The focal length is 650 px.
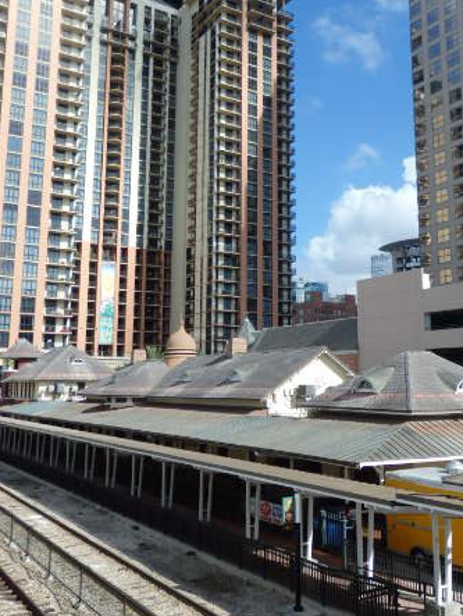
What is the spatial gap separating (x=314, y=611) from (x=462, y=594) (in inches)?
169

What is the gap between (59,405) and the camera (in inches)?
2169

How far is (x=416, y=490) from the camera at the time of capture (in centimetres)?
2241

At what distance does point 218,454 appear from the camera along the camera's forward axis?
35.2m

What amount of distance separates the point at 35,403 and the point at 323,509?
38833 mm

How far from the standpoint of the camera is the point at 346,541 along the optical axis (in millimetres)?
23461

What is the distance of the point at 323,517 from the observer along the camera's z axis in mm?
25074

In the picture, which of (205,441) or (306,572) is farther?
(205,441)

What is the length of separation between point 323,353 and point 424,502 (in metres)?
25.5

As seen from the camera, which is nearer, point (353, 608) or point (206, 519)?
point (353, 608)

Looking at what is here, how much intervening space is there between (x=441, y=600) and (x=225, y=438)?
1264 centimetres

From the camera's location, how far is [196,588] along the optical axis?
20795 mm

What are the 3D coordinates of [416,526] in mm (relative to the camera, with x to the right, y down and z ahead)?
(6432, 7579, 22867)

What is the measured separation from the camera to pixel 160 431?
1305 inches

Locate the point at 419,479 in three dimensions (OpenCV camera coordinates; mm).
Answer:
(5354, 4874, 18670)

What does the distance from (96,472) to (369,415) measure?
78.8 feet

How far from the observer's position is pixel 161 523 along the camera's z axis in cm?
2847

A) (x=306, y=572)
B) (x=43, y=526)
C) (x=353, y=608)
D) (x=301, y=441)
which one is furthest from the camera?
(x=43, y=526)

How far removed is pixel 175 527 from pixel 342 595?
10424 mm

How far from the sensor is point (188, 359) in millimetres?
54826

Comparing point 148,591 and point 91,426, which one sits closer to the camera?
point 148,591

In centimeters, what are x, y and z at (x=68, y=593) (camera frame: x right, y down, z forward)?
(-501, 880, 2087)

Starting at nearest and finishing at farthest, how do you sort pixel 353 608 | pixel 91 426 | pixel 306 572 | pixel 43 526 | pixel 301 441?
1. pixel 353 608
2. pixel 306 572
3. pixel 301 441
4. pixel 43 526
5. pixel 91 426
